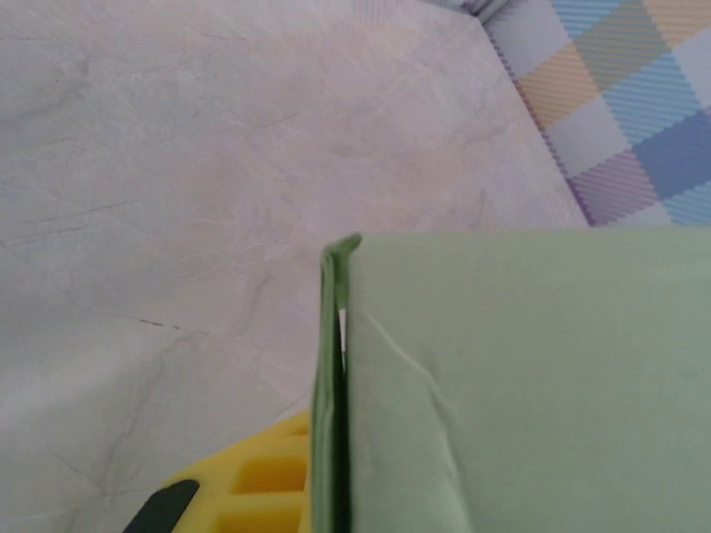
How far is the surface at [323, 49] from the surface at [52, 428] in millimetres? Roughly is fine.
approximately 323 mm
The surface at [323, 49] is further than the surface at [160, 78] by how much in millimetres? Roughly is fine.
approximately 111 mm
What's the camera's distance to the surface at [428, 429] in millimetres? Roughly is fine.
approximately 60 mm
